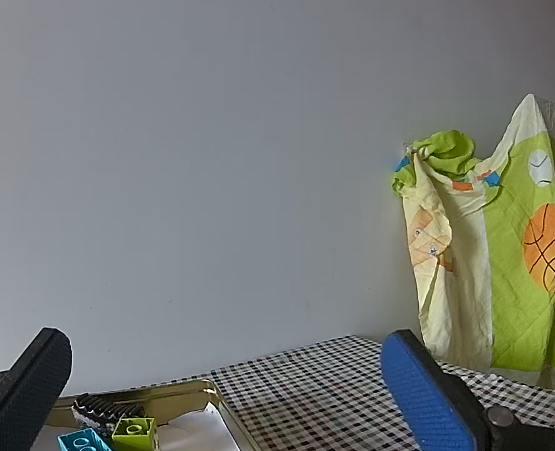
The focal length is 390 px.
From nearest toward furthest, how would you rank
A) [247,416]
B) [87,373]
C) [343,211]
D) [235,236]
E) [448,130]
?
1. [247,416]
2. [87,373]
3. [235,236]
4. [343,211]
5. [448,130]

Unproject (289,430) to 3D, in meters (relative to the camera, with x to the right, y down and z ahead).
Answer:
(0.017, 0.198, 0.339)

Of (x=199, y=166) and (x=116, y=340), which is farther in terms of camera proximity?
(x=199, y=166)

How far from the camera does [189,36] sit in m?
0.523

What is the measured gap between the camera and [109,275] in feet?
1.531

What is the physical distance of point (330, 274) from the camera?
0.608 meters

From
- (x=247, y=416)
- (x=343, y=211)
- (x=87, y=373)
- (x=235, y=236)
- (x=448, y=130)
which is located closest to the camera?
(x=247, y=416)

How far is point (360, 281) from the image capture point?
24.92 inches

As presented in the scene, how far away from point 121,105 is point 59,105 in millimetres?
87

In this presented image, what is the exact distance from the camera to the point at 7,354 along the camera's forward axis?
398 millimetres

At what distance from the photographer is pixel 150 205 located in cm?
49.4

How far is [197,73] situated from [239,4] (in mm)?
155

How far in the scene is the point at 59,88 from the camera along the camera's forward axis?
0.442 metres

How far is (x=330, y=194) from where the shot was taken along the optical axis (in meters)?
0.613

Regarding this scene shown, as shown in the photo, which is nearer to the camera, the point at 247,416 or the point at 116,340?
the point at 247,416

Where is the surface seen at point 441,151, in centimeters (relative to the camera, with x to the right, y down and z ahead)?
(31.4, -13.7, 68.4)

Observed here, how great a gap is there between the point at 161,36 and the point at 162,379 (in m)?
0.495

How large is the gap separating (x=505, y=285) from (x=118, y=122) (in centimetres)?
69.1

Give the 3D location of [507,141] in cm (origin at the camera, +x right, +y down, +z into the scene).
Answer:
(44.1, -15.4, 63.3)

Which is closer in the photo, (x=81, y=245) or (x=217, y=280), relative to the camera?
(x=81, y=245)

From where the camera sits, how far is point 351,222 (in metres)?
0.629

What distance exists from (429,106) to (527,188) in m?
0.258

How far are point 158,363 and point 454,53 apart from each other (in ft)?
2.891
